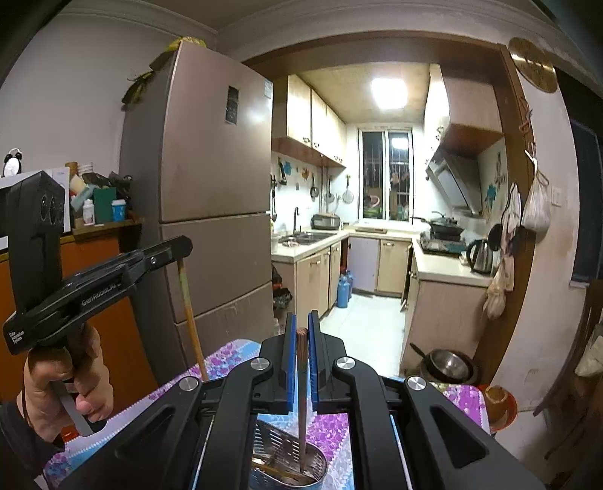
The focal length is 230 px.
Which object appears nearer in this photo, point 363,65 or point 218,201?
point 218,201

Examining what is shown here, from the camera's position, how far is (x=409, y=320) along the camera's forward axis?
4.900 feet

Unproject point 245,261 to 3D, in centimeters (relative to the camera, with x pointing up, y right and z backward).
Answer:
(-1.6, -23.4, -98.4)

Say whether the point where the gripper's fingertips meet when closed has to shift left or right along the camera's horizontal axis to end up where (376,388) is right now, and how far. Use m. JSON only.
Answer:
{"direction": "right", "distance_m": 0.024}

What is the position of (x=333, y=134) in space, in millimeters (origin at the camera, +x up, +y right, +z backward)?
(1428, 387, -2419)

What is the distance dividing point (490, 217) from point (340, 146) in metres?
2.019

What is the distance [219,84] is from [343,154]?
241.7 cm

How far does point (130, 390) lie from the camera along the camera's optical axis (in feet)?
2.324

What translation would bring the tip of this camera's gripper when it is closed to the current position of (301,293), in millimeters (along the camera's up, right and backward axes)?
(-224, 6, -1553)

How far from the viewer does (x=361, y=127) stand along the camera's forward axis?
2.842 m

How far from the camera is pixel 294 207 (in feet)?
8.440

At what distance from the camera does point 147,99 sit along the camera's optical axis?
629mm

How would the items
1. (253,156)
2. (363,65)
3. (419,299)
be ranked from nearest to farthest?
(253,156), (419,299), (363,65)

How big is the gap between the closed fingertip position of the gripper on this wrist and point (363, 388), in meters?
0.067

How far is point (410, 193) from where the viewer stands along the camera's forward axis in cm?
286.9

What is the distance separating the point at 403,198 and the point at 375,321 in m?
1.771

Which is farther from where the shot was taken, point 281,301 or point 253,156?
point 281,301

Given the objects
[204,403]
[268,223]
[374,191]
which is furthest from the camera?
[374,191]

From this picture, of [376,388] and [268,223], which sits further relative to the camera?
[268,223]

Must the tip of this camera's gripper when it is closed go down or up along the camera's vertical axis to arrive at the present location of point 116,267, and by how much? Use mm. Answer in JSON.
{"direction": "up", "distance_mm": 31}

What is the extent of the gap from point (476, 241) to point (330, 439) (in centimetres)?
136.8

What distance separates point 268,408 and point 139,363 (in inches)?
42.54

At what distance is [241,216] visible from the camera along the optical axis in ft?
3.029

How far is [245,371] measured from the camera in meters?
0.075

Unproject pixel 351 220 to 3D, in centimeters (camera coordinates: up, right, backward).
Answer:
(50.9, 70.7, -317.0)

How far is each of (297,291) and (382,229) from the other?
1.737 meters

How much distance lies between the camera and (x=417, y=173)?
270.1cm
